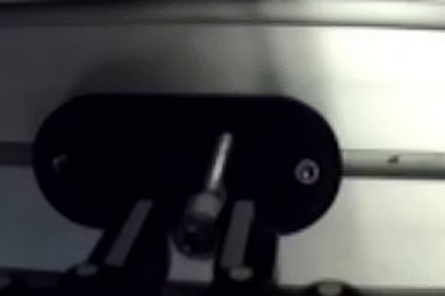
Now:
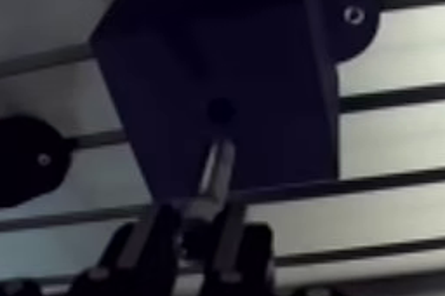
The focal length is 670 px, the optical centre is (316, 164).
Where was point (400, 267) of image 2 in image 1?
out of view
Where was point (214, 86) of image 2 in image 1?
out of view
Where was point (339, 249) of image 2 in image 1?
out of view
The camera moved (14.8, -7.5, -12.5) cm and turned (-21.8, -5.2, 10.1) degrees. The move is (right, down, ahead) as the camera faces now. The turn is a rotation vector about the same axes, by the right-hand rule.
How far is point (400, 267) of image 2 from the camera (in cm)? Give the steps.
Match in image 1: out of view, so can't triangulate
Estimated depth ≈ 38.3 cm
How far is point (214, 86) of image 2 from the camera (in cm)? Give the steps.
Match in image 1: out of view, so can't triangulate
Estimated depth ≈ 22.5 cm
